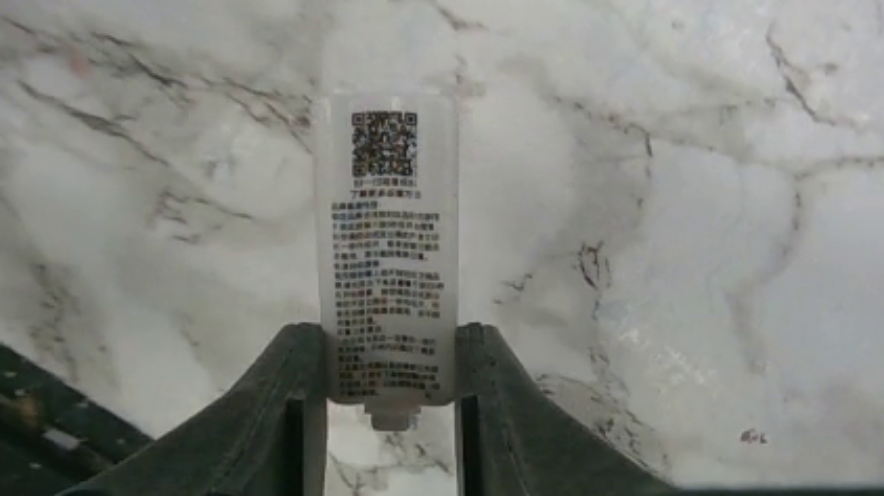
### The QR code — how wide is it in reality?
1.0 centimeters, roughly.

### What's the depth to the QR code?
It's 13.2 centimeters away.

